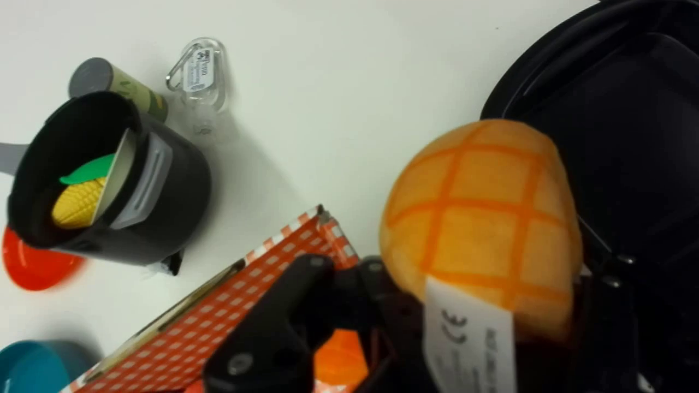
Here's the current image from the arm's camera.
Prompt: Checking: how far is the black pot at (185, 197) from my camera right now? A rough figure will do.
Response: 29 cm

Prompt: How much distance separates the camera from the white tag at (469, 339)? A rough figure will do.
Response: 9 cm

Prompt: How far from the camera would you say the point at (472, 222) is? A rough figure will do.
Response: 10 cm

